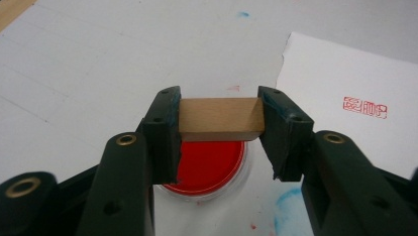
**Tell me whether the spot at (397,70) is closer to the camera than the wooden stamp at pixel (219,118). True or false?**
False

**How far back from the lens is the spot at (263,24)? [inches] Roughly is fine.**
9 inches

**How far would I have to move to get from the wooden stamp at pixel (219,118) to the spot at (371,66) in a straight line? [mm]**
181 millimeters

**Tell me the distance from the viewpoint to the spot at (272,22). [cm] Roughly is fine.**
23 centimeters

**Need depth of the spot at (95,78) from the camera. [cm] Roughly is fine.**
22 centimeters

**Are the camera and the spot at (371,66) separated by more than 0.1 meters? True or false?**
True

